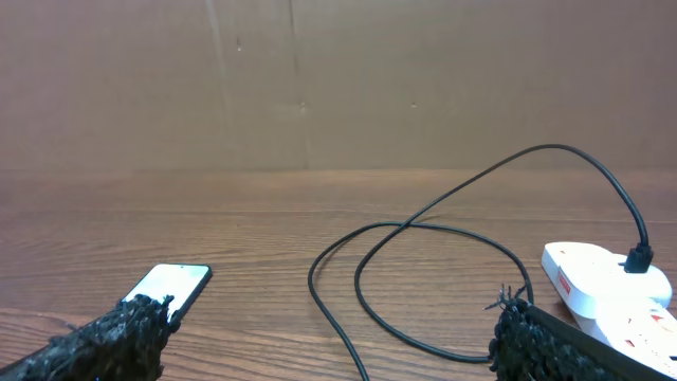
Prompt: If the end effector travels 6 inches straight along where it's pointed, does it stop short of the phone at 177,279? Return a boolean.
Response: true

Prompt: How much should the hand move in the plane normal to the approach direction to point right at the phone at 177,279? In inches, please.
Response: The in-plane displacement from the gripper axis to the phone at 177,279 amounts to 7.1 inches left and 7.1 inches down.

